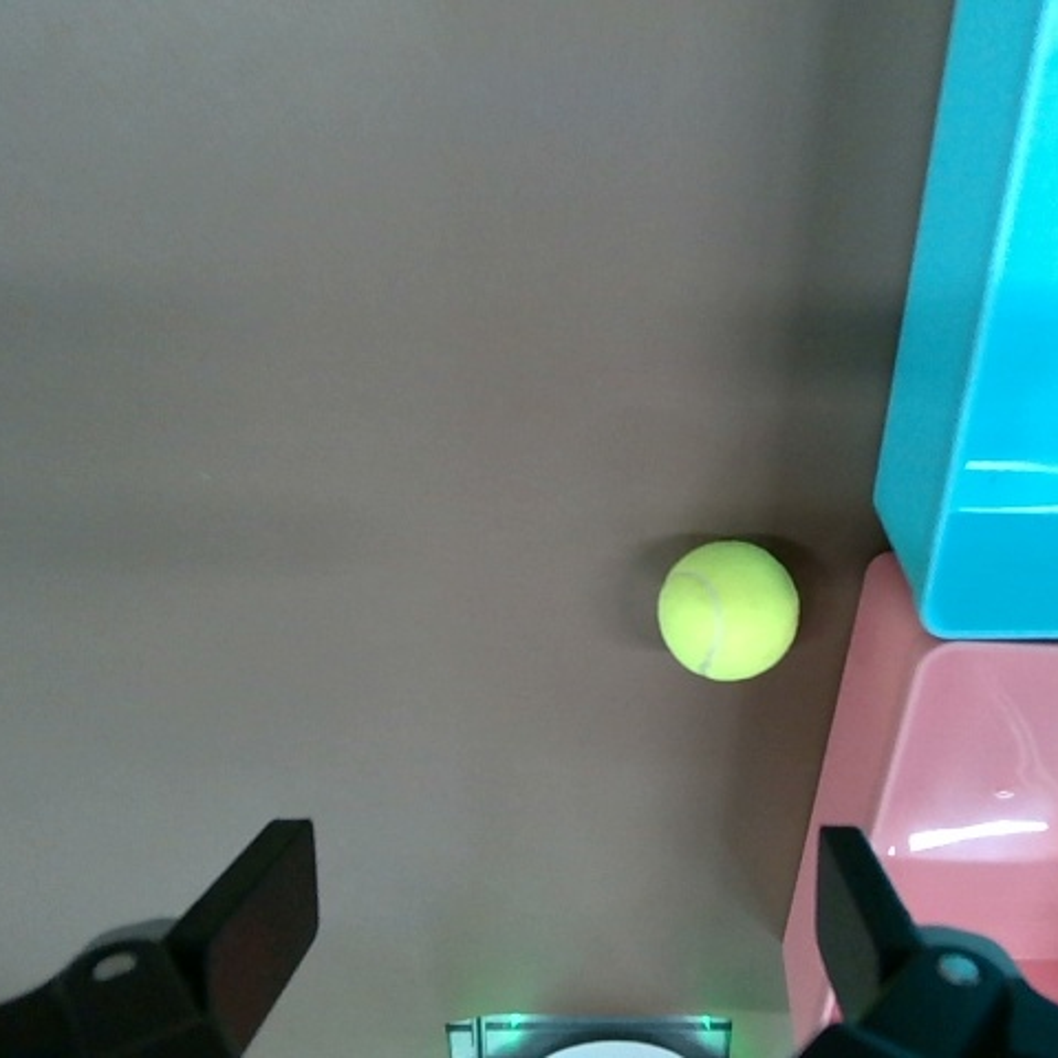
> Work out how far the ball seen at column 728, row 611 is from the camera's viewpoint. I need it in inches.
15.0 in
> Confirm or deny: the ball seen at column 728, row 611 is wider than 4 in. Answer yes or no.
no
